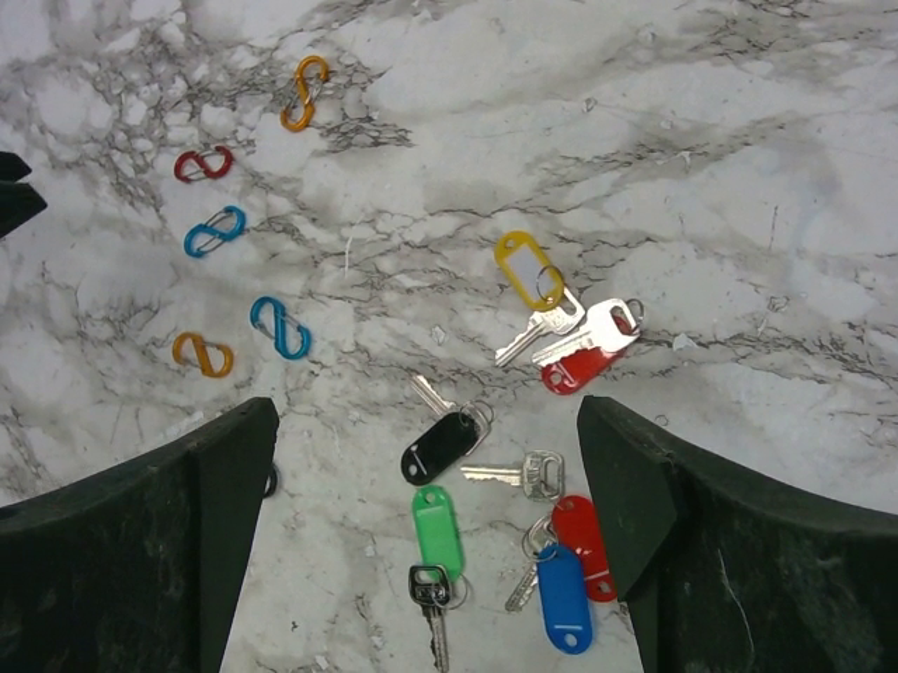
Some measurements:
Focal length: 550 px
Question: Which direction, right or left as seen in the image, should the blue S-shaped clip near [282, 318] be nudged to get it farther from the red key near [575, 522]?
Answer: left

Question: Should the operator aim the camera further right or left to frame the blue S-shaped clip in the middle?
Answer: left

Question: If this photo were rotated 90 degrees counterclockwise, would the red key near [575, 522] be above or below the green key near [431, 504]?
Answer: above

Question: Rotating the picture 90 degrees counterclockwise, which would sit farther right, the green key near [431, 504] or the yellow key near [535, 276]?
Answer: the green key

